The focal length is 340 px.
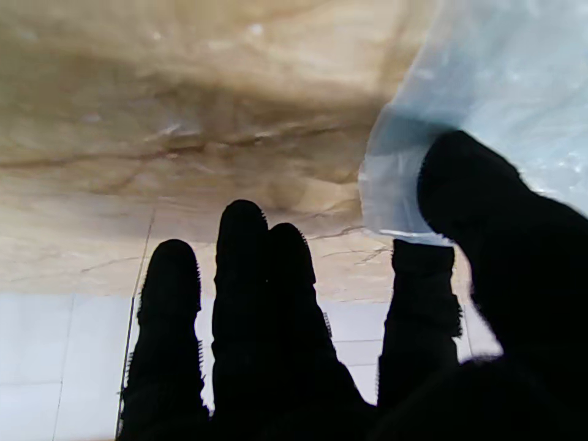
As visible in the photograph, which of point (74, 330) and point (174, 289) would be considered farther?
point (74, 330)

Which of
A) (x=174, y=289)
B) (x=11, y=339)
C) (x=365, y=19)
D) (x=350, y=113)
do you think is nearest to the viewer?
(x=365, y=19)

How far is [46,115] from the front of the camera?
0.282 feet

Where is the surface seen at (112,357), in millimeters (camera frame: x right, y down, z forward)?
(-174, 132, 331)

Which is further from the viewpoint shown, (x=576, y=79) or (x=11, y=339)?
(x=11, y=339)

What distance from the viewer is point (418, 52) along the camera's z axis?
66 mm

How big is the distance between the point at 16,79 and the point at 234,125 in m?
0.047

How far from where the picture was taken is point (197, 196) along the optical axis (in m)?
0.128

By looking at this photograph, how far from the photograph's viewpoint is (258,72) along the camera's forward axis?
0.236ft

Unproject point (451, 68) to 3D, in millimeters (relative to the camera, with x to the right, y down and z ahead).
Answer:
(34, -33, 70)

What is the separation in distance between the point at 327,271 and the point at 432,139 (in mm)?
161

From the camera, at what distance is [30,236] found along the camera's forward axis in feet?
0.557

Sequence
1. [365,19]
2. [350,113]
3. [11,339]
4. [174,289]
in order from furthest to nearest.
[11,339] → [174,289] → [350,113] → [365,19]

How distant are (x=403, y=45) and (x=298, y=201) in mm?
74

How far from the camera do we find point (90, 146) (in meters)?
0.098

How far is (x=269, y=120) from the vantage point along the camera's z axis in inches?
3.41

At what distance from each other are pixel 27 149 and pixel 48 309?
0.975 ft

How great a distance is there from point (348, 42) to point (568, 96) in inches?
2.27

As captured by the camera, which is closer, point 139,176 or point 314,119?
point 314,119

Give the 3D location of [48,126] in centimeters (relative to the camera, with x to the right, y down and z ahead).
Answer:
(-6.3, -2.4, 9.0)

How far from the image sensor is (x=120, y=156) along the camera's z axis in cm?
10.3

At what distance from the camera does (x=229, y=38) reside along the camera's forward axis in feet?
0.211
